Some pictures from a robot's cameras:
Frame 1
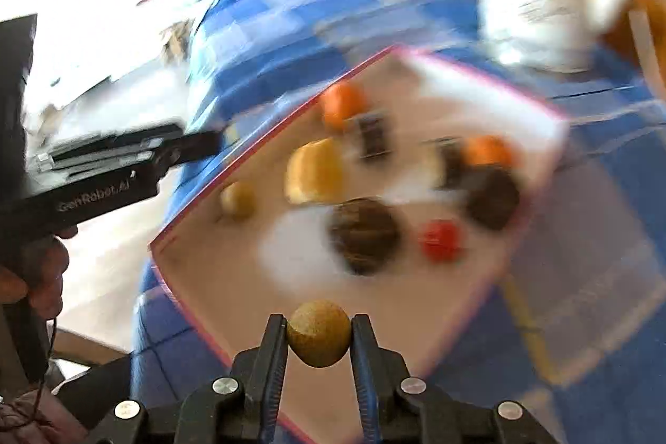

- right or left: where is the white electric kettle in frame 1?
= right
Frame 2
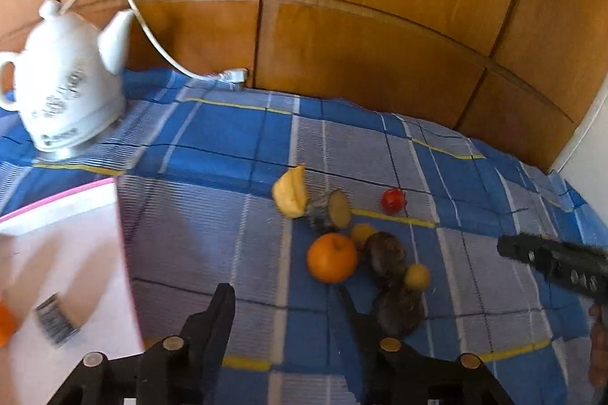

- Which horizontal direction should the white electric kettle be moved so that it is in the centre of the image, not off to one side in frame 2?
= right
